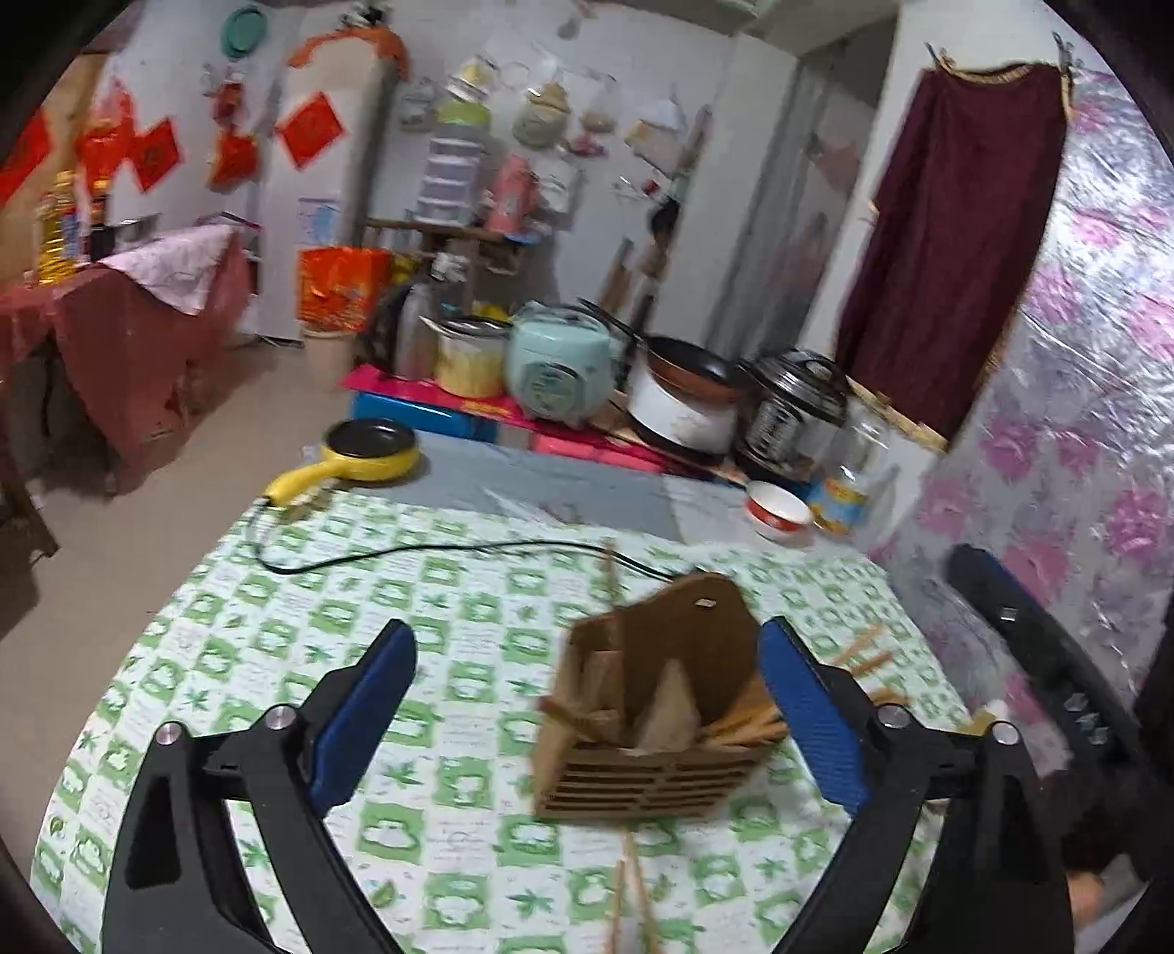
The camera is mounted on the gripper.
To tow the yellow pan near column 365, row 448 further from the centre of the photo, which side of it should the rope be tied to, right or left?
left
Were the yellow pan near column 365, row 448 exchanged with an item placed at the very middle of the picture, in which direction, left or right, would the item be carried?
left
